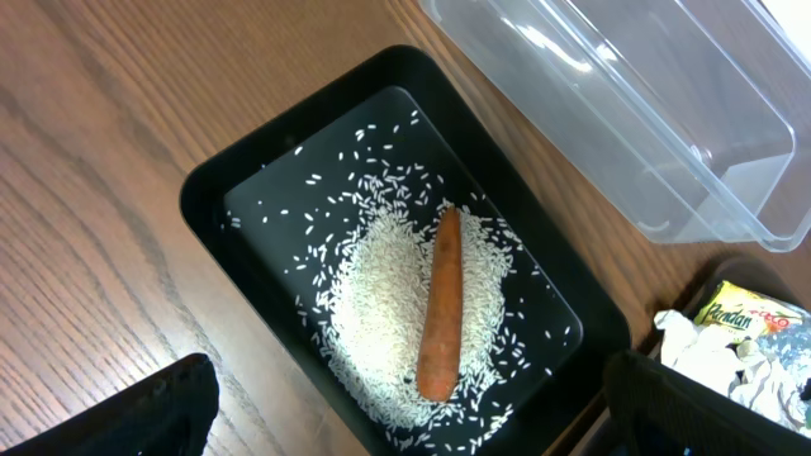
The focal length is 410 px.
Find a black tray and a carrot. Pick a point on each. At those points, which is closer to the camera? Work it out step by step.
Black tray: at (398, 84), depth ≈ 30.3 cm
Carrot: at (440, 347), depth ≈ 26.4 cm
Depths: 26.4 < 30.3
Closer: carrot
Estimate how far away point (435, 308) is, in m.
0.273
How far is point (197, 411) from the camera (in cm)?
8.9
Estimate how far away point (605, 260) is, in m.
0.336
